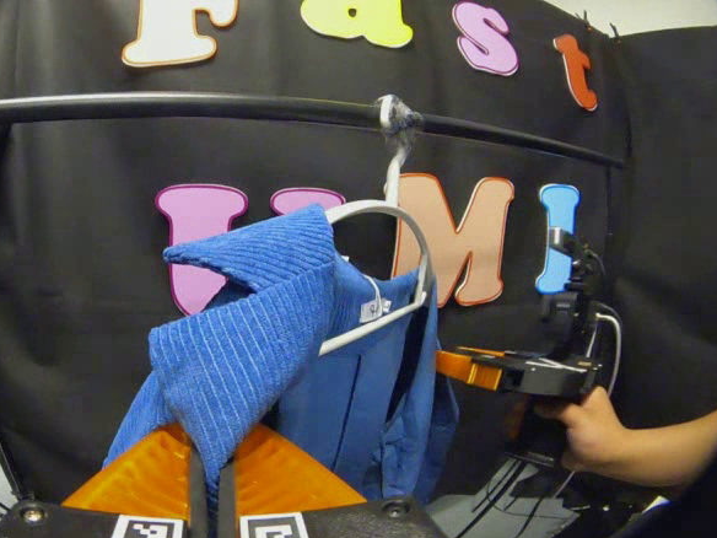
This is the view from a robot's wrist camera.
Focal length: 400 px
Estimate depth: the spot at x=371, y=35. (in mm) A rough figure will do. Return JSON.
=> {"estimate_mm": 641}
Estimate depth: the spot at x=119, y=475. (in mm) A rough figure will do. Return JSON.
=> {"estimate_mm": 80}
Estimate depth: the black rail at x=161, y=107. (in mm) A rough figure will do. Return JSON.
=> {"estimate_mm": 184}
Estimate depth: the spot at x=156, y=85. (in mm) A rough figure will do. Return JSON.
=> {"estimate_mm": 523}
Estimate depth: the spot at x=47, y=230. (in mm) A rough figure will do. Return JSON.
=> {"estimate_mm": 477}
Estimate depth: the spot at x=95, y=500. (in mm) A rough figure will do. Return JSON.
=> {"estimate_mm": 66}
